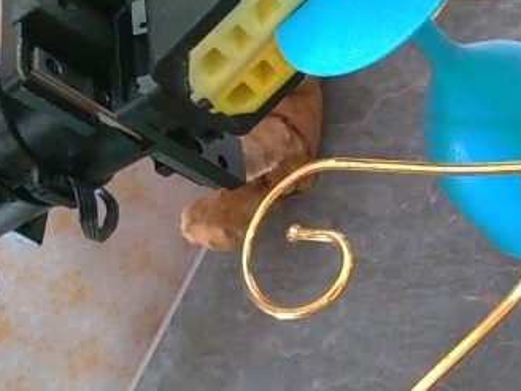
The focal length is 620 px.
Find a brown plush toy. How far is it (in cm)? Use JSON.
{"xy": [281, 145], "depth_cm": 63.5}
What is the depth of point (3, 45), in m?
0.199
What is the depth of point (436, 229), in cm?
59.2
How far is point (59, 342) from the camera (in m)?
0.757
